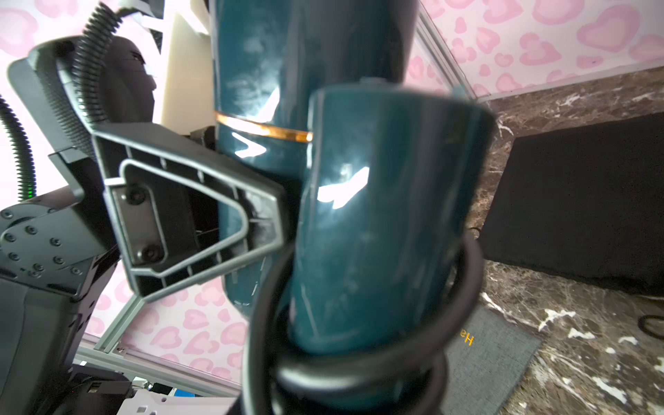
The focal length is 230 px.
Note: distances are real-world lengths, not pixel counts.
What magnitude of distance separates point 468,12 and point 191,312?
3.020 ft

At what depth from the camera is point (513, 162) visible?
43.0 cm

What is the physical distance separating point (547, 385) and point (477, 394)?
0.255ft

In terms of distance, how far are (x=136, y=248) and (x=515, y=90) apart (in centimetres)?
74.4

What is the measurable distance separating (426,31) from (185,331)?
0.929 meters

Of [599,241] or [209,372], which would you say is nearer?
[599,241]

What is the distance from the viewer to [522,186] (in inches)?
15.50

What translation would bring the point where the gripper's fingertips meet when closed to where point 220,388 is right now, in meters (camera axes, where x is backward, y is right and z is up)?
(-0.518, -0.290, -0.394)

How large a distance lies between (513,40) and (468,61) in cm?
11.4

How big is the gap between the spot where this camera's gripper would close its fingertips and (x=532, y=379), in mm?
331

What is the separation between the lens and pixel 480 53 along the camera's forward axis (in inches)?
22.18

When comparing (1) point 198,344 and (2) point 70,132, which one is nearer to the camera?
(2) point 70,132

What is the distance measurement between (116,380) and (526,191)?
60.8 cm

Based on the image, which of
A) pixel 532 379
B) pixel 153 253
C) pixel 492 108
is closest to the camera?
pixel 153 253

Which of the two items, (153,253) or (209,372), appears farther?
(209,372)

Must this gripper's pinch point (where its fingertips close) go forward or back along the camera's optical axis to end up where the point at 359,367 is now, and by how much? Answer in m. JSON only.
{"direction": "back", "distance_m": 0.049}

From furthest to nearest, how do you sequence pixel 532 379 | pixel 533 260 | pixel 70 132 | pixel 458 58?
pixel 458 58 → pixel 533 260 → pixel 532 379 → pixel 70 132

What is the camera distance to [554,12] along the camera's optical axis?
417 millimetres

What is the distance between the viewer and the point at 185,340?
58.9 centimetres

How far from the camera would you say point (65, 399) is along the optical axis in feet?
0.715

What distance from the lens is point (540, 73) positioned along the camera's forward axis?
509 mm

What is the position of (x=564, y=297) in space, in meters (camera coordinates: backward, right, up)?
(-0.293, 0.297, -0.105)

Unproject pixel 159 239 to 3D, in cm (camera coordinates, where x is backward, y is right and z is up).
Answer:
(-9.3, -6.8, -1.2)

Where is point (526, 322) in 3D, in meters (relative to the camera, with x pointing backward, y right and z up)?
(-0.309, 0.263, -0.142)

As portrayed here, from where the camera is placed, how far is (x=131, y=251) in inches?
3.46

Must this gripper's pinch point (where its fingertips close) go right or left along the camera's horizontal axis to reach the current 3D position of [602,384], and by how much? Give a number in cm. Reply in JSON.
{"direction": "right", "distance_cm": 27.8}

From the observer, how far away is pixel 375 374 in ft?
0.150
